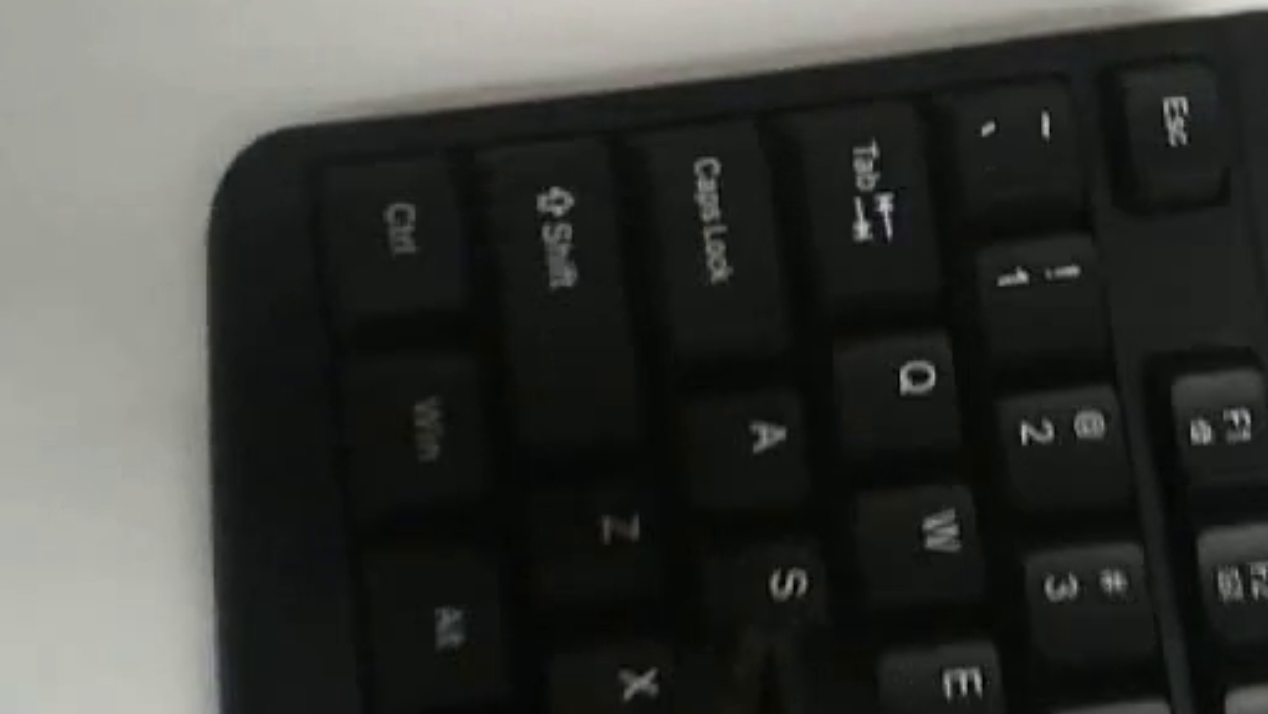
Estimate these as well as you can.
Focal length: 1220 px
Turning the camera which way, right or left, would fail to move the keyboard seen at [948, 354] toward the centre of the frame?
left
Sliding the keyboard seen at [948, 354] straight sideways out of the frame, which way is the shorter trip, right or left?
right
